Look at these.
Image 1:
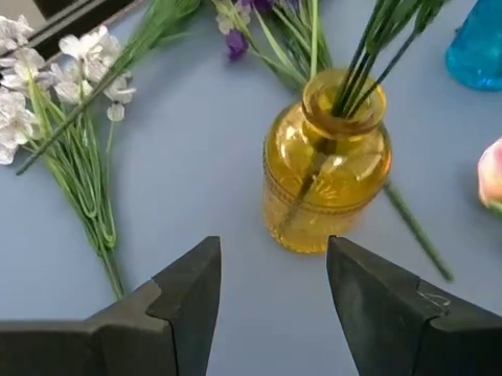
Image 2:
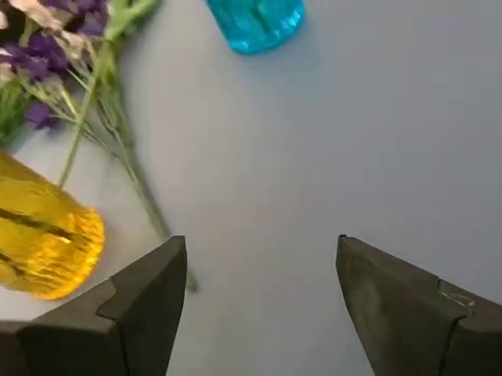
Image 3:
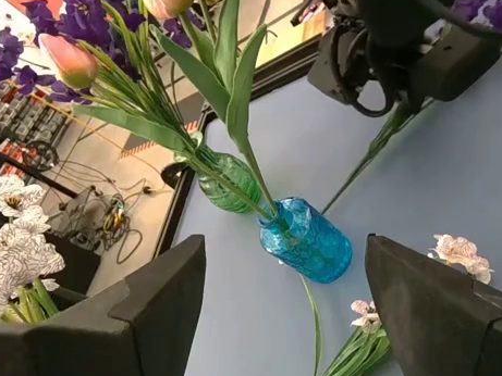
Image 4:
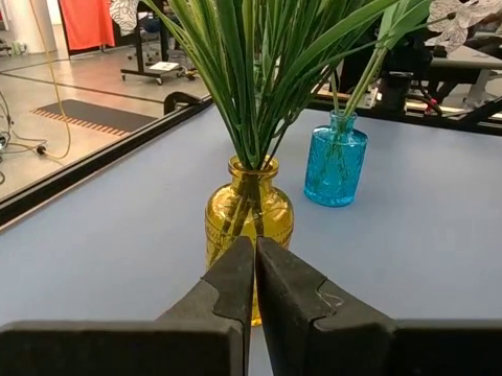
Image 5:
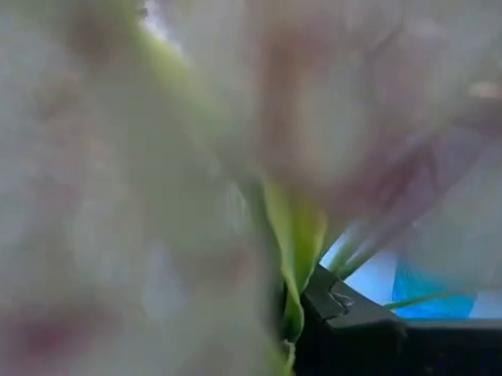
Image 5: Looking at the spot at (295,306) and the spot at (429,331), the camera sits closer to the spot at (429,331).
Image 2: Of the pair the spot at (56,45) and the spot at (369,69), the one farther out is the spot at (56,45).
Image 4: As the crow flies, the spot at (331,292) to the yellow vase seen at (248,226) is 0.147 meters.
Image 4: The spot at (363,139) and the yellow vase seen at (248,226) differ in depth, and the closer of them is the yellow vase seen at (248,226).
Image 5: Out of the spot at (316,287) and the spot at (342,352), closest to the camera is the spot at (342,352).
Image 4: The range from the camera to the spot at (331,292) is 0.069 meters.
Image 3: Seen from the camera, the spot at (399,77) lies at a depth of 0.322 meters.
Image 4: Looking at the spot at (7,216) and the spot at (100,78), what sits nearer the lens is the spot at (7,216).
